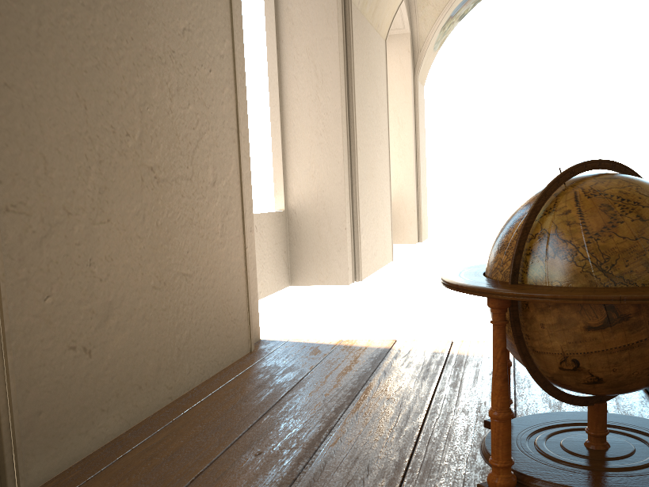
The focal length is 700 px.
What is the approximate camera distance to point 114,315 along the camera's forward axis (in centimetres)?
408

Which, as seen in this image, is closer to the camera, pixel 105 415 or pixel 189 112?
pixel 105 415

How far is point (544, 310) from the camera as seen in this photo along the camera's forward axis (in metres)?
2.57

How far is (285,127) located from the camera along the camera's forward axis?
34.3ft

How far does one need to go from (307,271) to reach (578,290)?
8.20 m

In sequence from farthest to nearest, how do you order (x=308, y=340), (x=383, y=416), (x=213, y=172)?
1. (x=308, y=340)
2. (x=213, y=172)
3. (x=383, y=416)

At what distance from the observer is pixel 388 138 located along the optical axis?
13.6 meters

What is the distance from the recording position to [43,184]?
11.5 feet

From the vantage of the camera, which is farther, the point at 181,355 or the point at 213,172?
the point at 213,172

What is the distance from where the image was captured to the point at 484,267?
10.6ft

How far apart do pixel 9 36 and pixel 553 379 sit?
9.35ft

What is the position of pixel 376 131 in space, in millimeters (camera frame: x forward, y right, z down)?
(12382, 916, -1963)

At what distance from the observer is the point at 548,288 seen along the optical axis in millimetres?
2467

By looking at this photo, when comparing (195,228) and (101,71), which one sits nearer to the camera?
(101,71)

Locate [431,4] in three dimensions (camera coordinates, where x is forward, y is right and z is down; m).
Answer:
(17.25, 2.59, -5.78)

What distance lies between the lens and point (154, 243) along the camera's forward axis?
4.56 m

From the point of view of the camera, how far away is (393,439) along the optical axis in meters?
3.80

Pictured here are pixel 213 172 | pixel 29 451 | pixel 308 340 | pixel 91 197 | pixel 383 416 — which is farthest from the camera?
pixel 308 340

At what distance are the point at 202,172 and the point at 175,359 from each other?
56.3 inches

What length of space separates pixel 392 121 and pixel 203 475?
15.3 m

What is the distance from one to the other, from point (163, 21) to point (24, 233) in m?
2.06

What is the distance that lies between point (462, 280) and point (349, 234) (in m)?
7.75

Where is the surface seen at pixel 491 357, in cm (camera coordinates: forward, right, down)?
(557, 134, 91)
